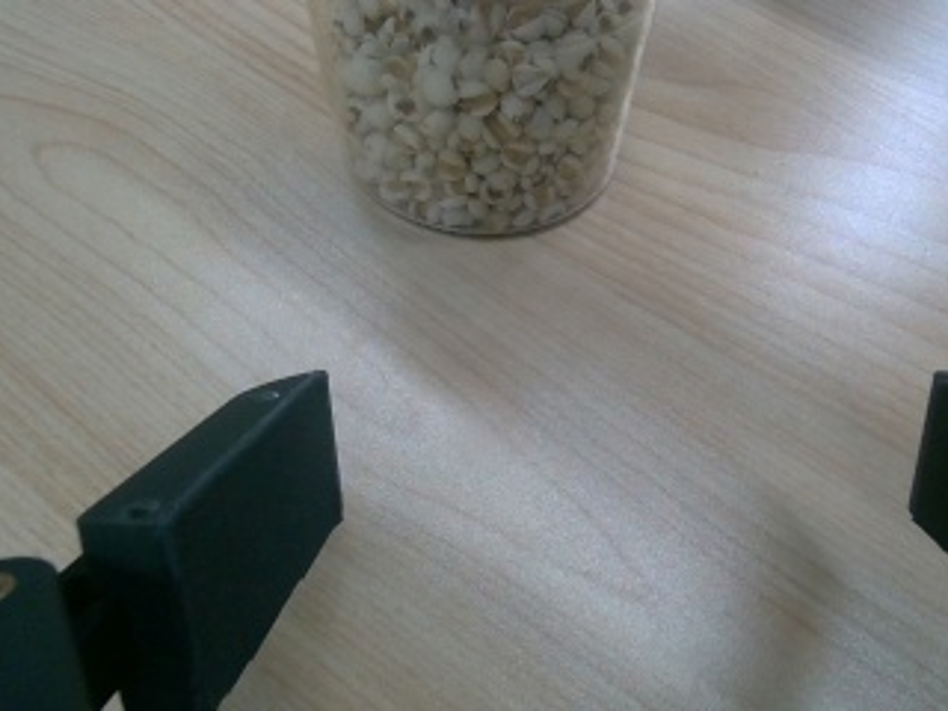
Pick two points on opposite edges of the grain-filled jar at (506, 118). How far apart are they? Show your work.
Actual size ≈ 5.7 cm
Edges: (342, 118), (623, 118)
Size in pixels = 623 - 342 = 281 px
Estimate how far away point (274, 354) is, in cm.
12.1
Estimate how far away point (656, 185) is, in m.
0.16
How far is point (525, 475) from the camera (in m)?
0.12
